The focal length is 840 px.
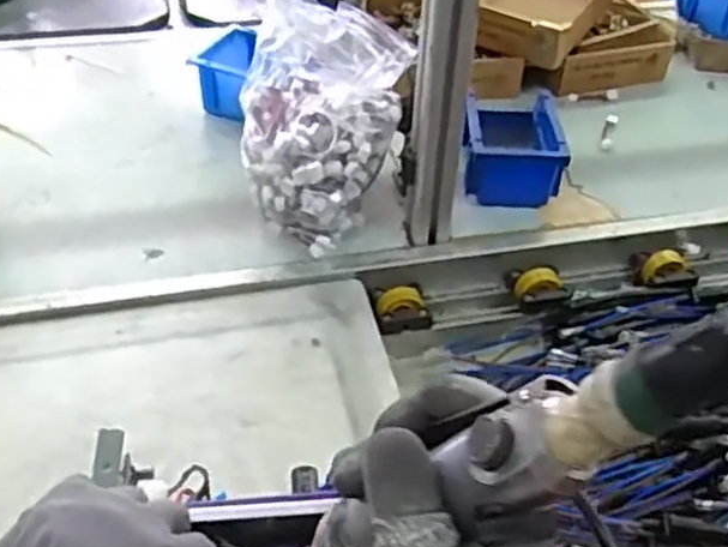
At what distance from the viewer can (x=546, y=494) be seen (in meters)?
0.29

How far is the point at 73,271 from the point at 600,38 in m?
0.72

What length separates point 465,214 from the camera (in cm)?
87.9

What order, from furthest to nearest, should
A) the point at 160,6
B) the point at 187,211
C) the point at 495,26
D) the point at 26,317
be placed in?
1. the point at 160,6
2. the point at 495,26
3. the point at 187,211
4. the point at 26,317

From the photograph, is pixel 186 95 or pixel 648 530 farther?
pixel 186 95

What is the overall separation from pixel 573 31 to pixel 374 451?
84.2cm

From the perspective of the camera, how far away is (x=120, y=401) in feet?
2.34

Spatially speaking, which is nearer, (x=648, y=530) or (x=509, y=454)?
(x=509, y=454)

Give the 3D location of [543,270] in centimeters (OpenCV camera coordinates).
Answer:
(18.3, -0.3, 85.1)

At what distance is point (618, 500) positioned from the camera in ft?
2.32

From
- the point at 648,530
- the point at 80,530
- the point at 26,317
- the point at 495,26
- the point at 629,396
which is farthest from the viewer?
the point at 495,26

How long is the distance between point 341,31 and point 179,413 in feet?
1.26

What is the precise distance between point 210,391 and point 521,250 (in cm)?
35.2

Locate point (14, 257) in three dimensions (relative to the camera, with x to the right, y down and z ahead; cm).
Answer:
(-33.7, -1.6, 82.8)

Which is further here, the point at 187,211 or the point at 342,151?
the point at 187,211

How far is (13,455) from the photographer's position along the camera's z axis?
67.4cm

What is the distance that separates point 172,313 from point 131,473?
0.29 metres

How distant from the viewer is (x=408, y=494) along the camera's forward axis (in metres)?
0.31

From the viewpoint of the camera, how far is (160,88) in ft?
3.60

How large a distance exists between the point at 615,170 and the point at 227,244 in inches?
17.83

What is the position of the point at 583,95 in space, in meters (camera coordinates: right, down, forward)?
(0.285, -0.231, 1.081)

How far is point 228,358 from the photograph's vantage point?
0.75 meters

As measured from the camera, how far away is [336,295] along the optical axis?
2.632ft
